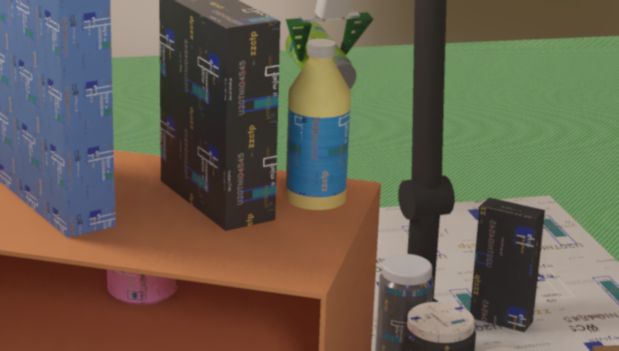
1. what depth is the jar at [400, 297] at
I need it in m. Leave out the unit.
1.71
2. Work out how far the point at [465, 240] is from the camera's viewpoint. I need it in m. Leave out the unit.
2.12
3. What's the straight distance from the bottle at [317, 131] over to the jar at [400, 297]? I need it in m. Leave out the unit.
0.32
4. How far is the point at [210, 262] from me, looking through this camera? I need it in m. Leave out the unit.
1.38
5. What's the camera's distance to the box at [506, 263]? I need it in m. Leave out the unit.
1.83
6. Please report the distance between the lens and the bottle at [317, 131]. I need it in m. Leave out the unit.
1.48
